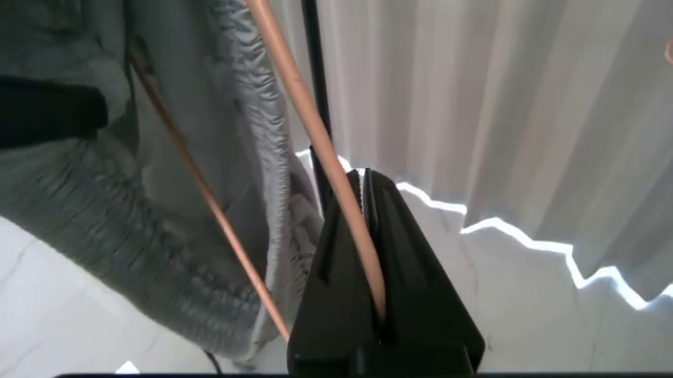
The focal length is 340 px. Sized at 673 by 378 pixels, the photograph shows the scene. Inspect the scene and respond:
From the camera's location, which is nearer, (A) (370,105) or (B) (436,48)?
(B) (436,48)

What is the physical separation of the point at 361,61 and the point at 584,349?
119.0 centimetres

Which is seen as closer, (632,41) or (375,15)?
(632,41)

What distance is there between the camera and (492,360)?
1.032 m

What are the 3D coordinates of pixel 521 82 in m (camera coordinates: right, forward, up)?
(0.542, 0.985, 0.305)

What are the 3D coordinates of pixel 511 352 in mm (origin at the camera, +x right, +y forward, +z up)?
(548, 1046, -514)

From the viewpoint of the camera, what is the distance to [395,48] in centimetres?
114.6

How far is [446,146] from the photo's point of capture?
1.285m

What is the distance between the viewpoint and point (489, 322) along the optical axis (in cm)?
111.8

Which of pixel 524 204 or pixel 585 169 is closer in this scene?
pixel 585 169

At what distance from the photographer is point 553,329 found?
1.083m

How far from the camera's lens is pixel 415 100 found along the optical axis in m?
1.248

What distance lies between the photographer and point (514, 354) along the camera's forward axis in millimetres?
1040

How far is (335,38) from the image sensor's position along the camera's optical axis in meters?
1.258

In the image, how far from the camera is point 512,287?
1197mm

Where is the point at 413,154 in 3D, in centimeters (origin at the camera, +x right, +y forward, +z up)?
(33.0, 142.8, 13.5)

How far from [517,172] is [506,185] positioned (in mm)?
73

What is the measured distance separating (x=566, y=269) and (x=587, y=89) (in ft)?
2.210

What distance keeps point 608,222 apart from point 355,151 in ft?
3.214

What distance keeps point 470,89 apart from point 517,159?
0.965ft

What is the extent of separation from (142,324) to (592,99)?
5.256 feet

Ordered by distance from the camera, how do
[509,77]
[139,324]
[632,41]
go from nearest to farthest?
[632,41], [509,77], [139,324]

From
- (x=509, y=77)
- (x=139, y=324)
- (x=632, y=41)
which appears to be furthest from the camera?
(x=139, y=324)
